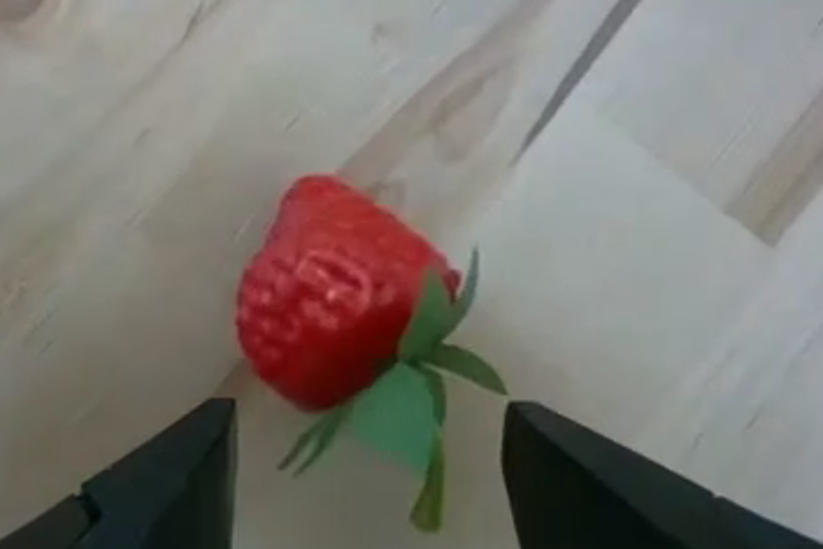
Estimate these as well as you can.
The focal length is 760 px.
<question>to point at the red toy strawberry located at x=340, y=317 how must the gripper move in left right and up down
Report lengths in m. Return JSON. Positive means right and down.</question>
<answer>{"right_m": -0.01, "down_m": -0.02}</answer>
